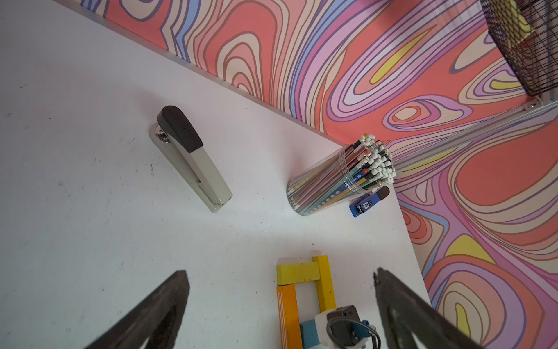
From the end effector fingertips to the grey stapler at (191,157) it is 216 mm.
In the photo, the pencil cup at (337,181) is found to the right of the gripper.
Along the camera's viewing axis, the pencil cup at (337,181) is 315 mm out.
